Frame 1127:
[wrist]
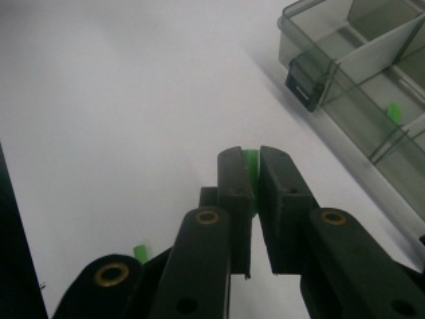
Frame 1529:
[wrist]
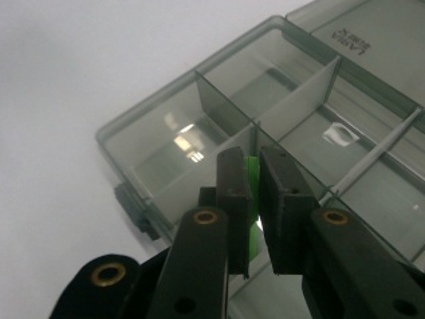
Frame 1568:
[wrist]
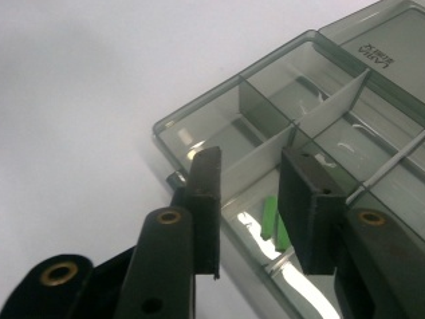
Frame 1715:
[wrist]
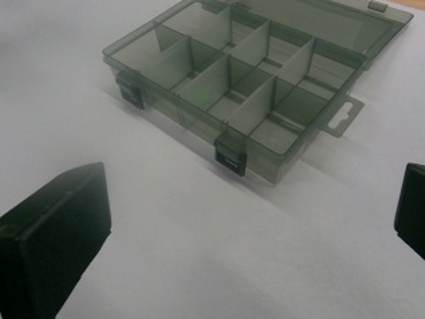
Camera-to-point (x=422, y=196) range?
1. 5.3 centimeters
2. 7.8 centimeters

2

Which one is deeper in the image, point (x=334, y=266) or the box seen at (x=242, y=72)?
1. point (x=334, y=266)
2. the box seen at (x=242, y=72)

2

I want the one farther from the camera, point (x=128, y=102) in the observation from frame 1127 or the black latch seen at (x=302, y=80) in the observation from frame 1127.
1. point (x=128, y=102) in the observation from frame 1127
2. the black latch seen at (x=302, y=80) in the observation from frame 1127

1

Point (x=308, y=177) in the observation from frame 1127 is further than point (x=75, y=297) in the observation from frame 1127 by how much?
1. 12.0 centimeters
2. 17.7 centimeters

1

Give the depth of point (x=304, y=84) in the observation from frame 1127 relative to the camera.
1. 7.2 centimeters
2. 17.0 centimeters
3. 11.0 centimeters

2

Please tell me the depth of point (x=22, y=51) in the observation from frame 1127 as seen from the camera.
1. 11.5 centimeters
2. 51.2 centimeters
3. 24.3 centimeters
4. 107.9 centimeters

3

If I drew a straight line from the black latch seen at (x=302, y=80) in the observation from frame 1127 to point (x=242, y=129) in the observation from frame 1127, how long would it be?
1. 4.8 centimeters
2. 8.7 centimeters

1

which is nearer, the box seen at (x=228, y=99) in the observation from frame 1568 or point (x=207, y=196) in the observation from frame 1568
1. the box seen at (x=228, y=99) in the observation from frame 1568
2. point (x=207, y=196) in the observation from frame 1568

2

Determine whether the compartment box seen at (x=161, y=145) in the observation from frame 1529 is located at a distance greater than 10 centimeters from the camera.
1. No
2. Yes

2

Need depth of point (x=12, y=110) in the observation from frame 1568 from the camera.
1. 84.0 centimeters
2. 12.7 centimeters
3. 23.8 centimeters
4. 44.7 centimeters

3

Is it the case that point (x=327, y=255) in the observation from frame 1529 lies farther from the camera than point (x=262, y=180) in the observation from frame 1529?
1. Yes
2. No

2

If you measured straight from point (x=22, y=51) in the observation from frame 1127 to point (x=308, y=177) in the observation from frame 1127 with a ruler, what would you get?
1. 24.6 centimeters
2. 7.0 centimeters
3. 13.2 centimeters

1

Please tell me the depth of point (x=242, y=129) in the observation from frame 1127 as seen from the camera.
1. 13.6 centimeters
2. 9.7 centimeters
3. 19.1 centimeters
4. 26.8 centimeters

3

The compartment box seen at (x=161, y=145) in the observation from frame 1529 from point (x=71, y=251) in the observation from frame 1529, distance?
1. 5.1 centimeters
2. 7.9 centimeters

2

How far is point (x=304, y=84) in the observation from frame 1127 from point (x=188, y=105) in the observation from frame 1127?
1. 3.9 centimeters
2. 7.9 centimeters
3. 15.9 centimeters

2

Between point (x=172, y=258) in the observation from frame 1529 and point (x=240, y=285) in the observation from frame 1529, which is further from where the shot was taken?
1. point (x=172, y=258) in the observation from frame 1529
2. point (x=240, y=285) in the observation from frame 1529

2

